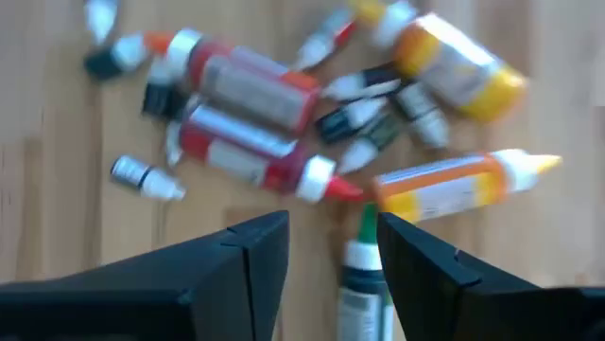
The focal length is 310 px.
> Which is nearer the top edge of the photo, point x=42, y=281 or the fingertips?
the fingertips
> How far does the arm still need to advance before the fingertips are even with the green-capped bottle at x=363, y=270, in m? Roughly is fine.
0.06 metres
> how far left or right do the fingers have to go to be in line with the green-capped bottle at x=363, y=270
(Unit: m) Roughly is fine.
0.02 metres to the right
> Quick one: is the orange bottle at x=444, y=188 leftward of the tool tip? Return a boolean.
false
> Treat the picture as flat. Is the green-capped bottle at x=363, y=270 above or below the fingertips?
below
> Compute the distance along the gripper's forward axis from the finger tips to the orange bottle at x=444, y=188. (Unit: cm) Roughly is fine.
7 centimetres
